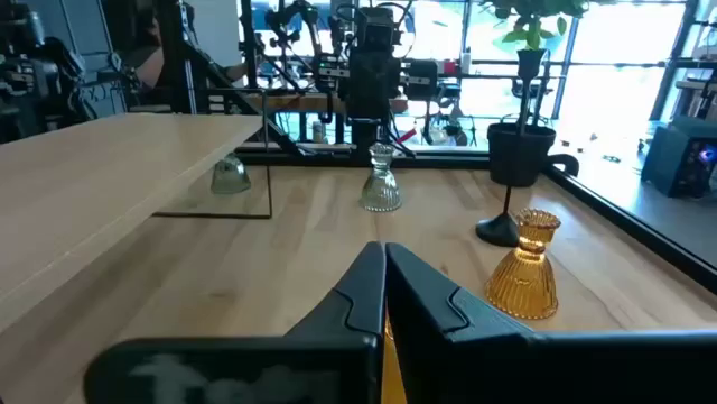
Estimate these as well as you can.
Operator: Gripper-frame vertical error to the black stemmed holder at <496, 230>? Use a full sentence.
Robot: The up/down offset of the black stemmed holder at <496, 230> from the tool axis, in the tool frame, is 15 cm down.
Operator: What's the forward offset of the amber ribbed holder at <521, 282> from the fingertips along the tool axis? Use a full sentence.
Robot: The amber ribbed holder at <521, 282> lies ahead of the gripper tips, along the gripper axis, by 20 cm.
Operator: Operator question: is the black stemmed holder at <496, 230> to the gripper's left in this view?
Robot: No
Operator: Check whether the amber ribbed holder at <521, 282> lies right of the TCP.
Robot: Yes
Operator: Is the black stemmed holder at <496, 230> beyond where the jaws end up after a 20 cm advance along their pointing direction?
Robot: Yes
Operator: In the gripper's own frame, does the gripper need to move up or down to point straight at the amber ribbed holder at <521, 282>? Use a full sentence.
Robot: To aim directly at the amber ribbed holder at <521, 282>, the end effector must shift, in its own frame, down.
